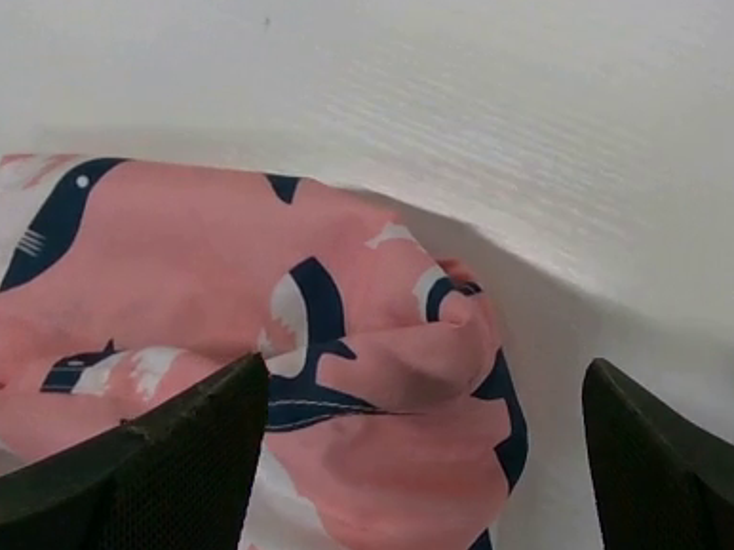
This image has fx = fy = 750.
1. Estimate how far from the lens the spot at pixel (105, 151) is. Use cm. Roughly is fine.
29 centimetres, roughly.
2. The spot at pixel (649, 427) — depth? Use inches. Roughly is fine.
The spot at pixel (649, 427) sits about 4 inches away.
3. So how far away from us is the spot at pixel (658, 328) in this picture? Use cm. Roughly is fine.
Around 20 centimetres.
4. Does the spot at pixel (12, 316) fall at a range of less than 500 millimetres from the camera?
Yep
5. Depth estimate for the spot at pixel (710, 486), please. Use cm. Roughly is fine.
That's 8 centimetres.
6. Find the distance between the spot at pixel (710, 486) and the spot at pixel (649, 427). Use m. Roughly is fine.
That's roughly 0.02 metres.
